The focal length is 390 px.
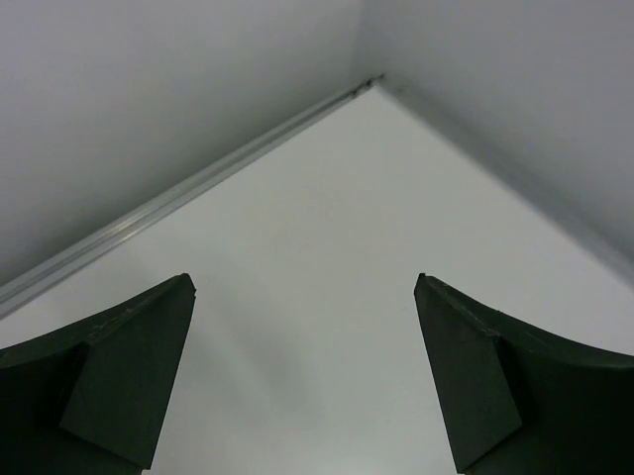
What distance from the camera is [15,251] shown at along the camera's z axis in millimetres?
450

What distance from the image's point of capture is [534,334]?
88 mm

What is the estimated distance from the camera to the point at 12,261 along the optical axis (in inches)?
17.95

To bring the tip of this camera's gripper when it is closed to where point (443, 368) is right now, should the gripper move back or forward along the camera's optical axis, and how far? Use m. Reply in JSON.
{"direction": "back", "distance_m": 0.029}

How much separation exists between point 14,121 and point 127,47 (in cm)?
12.5

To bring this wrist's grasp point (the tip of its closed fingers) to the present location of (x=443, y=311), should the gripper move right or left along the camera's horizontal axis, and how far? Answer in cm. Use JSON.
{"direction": "right", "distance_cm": 4.5}

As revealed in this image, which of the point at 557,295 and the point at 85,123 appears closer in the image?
the point at 85,123

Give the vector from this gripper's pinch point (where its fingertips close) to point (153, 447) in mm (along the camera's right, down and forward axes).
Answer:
(-44, 44, -34)

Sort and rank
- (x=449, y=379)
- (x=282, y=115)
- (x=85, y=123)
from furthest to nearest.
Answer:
1. (x=282, y=115)
2. (x=85, y=123)
3. (x=449, y=379)

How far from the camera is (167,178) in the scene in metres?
0.541

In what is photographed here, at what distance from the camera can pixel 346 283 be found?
0.412 meters

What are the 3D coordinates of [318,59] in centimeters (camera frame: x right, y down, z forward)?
(-0.4, -27.9, 60.5)

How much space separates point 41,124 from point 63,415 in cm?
40.2

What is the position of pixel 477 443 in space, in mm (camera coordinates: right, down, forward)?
(39, 51, 95)

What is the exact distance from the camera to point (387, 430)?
0.344 m

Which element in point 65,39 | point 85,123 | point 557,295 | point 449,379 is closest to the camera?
point 449,379

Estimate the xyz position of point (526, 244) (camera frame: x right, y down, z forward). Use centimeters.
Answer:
(24.9, 0.8, 46.6)

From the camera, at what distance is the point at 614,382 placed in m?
0.051

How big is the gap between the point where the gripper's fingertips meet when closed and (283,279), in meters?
0.260

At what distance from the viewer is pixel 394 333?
0.390m

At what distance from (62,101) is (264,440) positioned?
1.219 ft

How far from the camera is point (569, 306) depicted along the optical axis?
431 millimetres

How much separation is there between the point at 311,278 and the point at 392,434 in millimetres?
166

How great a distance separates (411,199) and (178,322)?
388 mm

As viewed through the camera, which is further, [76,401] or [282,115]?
[282,115]

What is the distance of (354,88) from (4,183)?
454 mm

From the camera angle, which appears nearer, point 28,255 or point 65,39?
point 65,39
